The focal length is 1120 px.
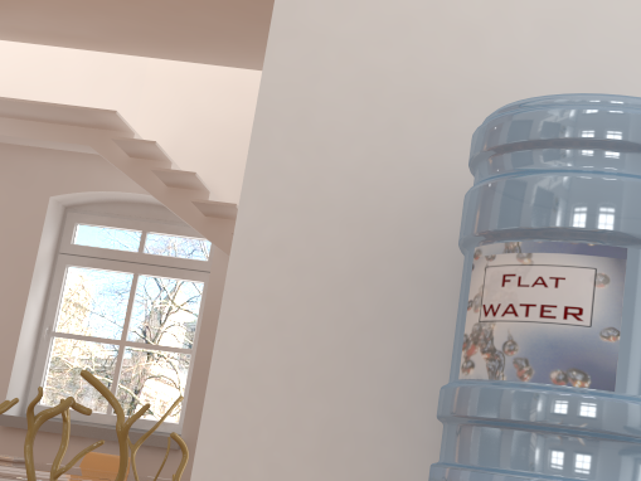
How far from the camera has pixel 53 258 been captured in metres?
8.88

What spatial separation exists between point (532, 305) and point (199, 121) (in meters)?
7.49

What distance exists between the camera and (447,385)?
138cm

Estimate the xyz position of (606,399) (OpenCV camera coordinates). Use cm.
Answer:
(32, 18, 123)

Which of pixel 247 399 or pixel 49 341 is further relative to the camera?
pixel 49 341

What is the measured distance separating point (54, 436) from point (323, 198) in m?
6.92

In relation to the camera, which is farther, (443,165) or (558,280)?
(443,165)

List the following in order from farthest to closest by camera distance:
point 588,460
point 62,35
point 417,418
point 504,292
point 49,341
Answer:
point 49,341, point 62,35, point 417,418, point 504,292, point 588,460

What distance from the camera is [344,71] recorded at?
1810 mm

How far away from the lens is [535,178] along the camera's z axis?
132 cm

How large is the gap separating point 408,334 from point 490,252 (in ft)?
1.24

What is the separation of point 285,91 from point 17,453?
7012 millimetres

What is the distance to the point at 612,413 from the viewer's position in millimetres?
1226

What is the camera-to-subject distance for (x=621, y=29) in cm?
177

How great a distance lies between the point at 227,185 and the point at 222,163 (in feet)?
0.60

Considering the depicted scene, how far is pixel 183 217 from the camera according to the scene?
25.5 ft

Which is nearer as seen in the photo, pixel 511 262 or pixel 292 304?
pixel 511 262

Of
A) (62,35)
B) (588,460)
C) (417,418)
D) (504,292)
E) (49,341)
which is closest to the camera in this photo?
(588,460)

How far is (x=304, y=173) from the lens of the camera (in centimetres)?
178

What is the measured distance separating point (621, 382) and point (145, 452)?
723 centimetres

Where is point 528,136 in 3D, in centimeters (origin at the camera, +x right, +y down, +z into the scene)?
(25, -13, 134)

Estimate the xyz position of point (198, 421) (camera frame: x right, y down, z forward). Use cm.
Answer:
(-86, 129, 817)

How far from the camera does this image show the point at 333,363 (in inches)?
67.6
